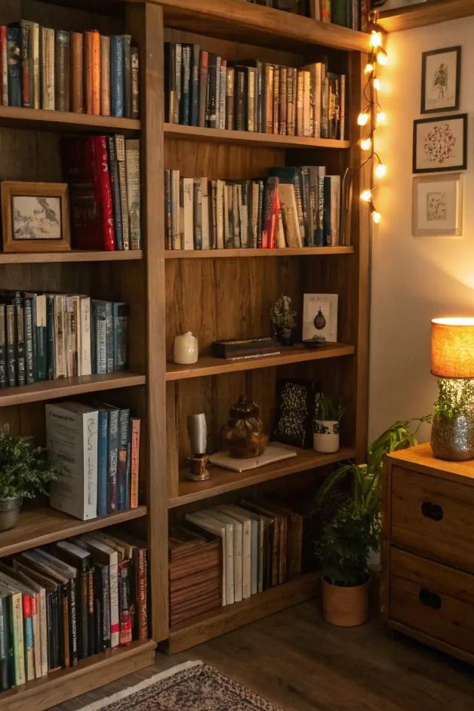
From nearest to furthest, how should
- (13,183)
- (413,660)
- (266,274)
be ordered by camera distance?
1. (13,183)
2. (413,660)
3. (266,274)

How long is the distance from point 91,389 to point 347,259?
122cm

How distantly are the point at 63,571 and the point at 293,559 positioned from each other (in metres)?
0.98

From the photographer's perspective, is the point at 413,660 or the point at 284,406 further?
the point at 284,406

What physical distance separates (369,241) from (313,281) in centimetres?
29

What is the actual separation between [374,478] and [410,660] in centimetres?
62

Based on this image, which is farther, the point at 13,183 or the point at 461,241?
the point at 461,241

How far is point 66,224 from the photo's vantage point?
2500mm

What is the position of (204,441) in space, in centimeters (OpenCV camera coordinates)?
(-11, 30, 297)

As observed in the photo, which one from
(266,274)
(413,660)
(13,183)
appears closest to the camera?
(13,183)

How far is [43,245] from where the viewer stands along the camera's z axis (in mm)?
2433

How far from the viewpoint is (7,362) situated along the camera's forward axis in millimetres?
2423

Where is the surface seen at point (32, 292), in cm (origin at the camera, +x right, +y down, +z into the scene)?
(-63, -20, 257)

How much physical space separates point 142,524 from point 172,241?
3.05 feet

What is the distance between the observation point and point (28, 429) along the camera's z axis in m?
2.71

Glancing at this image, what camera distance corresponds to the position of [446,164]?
116 inches

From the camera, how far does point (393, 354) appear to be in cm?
324

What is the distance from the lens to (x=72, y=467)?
2.59m

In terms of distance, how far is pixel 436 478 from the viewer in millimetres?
2681

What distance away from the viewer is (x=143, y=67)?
2486 millimetres

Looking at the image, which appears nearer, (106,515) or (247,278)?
(106,515)

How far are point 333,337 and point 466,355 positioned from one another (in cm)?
73

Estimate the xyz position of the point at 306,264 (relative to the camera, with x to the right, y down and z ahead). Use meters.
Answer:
(0.29, -0.38, 3.41)
